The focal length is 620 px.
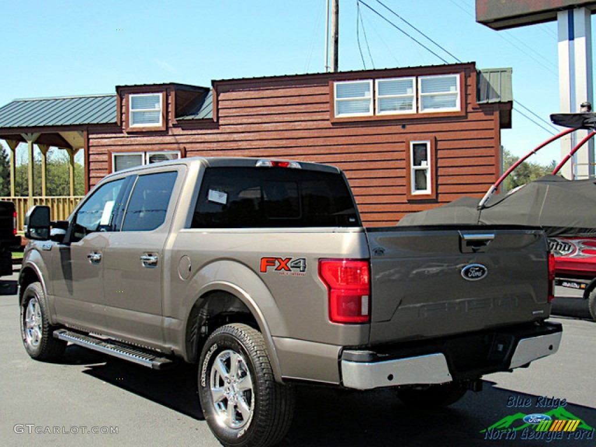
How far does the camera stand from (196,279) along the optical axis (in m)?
4.36

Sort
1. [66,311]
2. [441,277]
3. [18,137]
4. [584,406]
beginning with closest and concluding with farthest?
[441,277], [584,406], [66,311], [18,137]

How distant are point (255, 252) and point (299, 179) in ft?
5.35

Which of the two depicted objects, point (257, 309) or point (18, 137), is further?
point (18, 137)

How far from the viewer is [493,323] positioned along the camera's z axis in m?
4.04

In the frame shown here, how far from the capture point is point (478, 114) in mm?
17391

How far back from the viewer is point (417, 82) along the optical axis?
1775 cm

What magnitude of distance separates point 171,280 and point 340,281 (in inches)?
65.0

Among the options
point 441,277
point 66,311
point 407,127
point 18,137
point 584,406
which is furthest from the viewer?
point 18,137

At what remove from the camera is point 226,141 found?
19.4 metres

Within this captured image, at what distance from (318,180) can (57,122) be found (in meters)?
18.1

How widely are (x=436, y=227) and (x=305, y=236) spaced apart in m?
0.81

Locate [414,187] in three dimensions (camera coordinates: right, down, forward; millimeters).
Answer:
(3374, -1040, 17984)

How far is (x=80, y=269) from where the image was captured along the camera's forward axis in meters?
5.77

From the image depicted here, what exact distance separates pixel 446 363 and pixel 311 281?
36.7 inches

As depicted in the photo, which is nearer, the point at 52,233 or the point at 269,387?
the point at 269,387

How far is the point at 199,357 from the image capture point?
14.6 ft

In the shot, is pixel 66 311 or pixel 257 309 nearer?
pixel 257 309

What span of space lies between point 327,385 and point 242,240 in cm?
112

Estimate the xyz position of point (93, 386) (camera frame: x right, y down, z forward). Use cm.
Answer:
(-188, 150, 569)

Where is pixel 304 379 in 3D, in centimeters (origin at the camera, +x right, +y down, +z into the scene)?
(4, 91, 361)

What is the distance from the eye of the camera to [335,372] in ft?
11.4

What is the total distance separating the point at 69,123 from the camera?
69.0 ft
